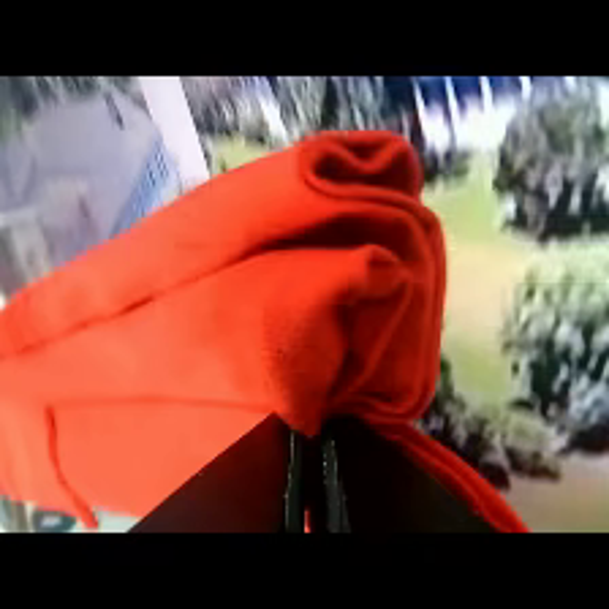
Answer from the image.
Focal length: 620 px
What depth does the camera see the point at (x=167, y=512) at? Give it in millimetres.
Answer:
I'd estimate 108 millimetres.
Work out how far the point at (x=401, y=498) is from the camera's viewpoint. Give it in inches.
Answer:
The point at (x=401, y=498) sits about 4.4 inches away.
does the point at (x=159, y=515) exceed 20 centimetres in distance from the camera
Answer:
no
